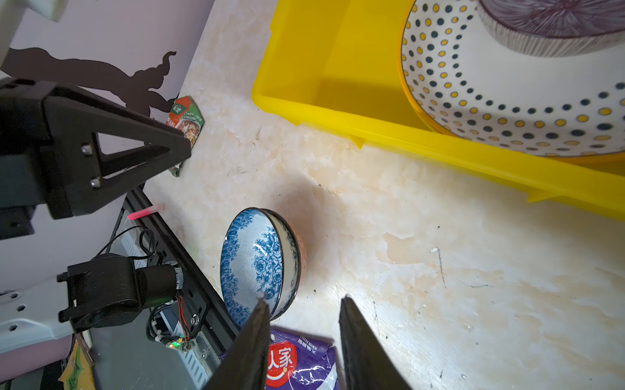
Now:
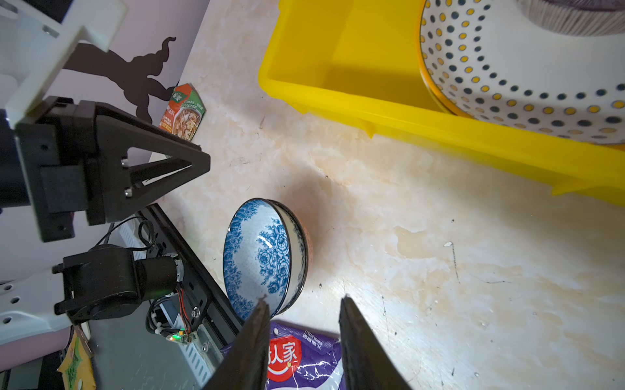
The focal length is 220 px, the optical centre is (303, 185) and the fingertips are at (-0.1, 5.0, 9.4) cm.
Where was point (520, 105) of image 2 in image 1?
[494, 119]
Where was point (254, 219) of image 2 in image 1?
[250, 227]
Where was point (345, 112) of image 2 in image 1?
[332, 127]
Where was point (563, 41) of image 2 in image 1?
[530, 61]
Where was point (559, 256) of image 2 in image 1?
[537, 260]
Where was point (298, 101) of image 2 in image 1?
[290, 115]
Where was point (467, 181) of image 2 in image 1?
[450, 189]
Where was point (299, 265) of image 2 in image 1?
[292, 271]
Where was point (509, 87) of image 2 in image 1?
[485, 102]
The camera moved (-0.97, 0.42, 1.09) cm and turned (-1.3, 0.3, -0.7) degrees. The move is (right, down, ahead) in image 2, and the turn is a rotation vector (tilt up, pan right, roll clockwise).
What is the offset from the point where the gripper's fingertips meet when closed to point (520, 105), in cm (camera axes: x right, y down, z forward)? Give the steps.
In image 1: (494, 119)
Lens distortion: small
With the camera's turn undone = (494, 119) rotated by (1.3, -0.3, 0.7) degrees = (494, 116)
Disparity in x = 494 - 520 = -26 px
Pixels from centre = 494 - 303 = 191 px
Depth = (focal length * move right - pixels from centre * move ahead) / disparity = (220 * (-0.97) - 191 * 1.09) / (-26) = (-213.4 - 208.19) / (-26) = -421.59 / (-26) = 16.2 cm
Right of the camera: about 16.1 cm
Down from the camera: about -5.5 cm
Offset = (right, down, depth) - fingertips = (16.1, -5.5, 16.2) - (-0.1, 5.0, 9.4) = (16.2, -10.5, 6.8) cm
Is that point where the fingertips would close? no
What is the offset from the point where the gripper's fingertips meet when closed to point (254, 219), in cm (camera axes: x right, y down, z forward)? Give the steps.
In image 1: (250, 227)
Lens distortion: small
With the camera's turn undone = (250, 227) rotated by (1.3, -0.3, 0.7) degrees = (249, 221)
Disparity in x = 249 - 254 = -5 px, too small to triangulate
Depth: about 27.5 cm
Right of the camera: about -6.1 cm
Down from the camera: about 4.0 cm
Offset = (right, down, depth) - fingertips = (-6.1, 4.0, 27.5) - (-0.1, 5.0, 9.4) = (-6.0, -1.0, 18.1) cm
Is that point where the fingertips would close? no
